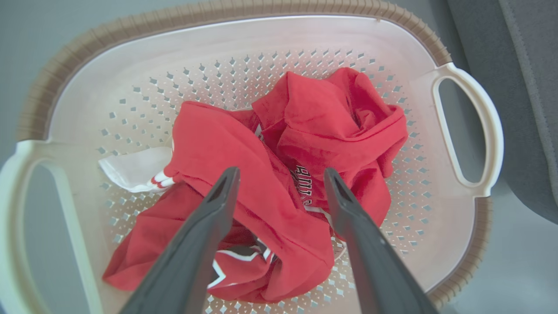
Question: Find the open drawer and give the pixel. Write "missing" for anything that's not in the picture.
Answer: missing

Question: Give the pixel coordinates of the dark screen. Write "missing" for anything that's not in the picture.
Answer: missing

